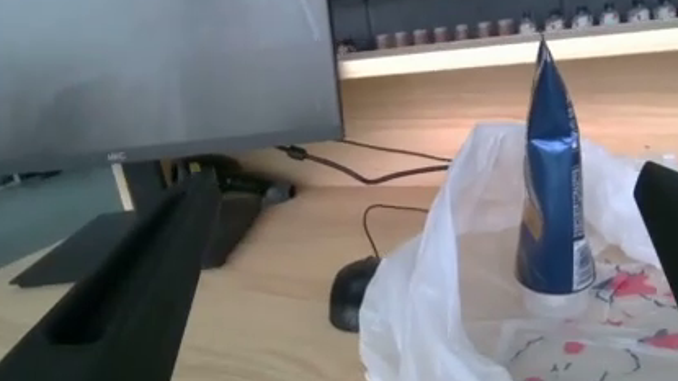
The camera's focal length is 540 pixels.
Q1. Compute the norm of the vector from the surface at (66, 331) to the shopping bag at (443, 318). Use centimetres. Round it. Don't use digits.
A1. twenty-three centimetres

Q2. How far off is the blue pouch at (551, 179) from the surface at (299, 337)? Use centimetres. Round it. Don't use digits.
A2. twenty-two centimetres

Q3. how far away is the shopping bag at (443, 318) from the camera in this shot
Use centimetres. Round it. Don't use digits.
A3. twenty-nine centimetres

